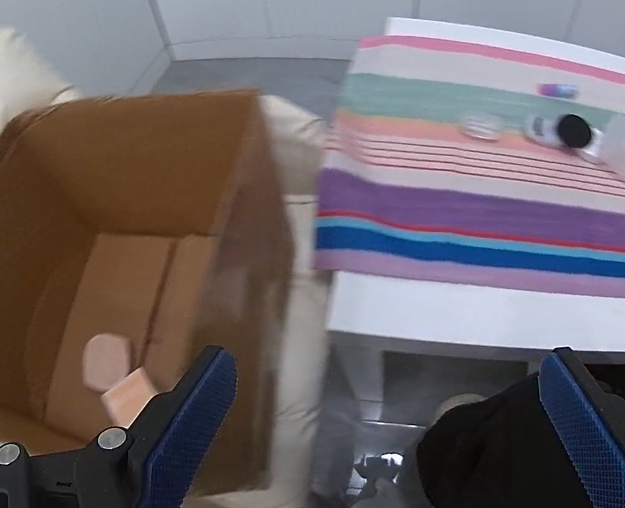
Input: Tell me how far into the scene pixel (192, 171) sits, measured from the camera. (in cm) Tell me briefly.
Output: Looks like 38.3 centimeters.
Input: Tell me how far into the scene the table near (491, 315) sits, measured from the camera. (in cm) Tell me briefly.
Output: Looks like 36.3 centimeters.
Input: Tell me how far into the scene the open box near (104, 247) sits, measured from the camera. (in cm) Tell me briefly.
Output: Looks like 50.5 centimeters.
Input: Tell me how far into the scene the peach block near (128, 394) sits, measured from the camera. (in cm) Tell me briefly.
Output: Looks like 35.3 centimeters.
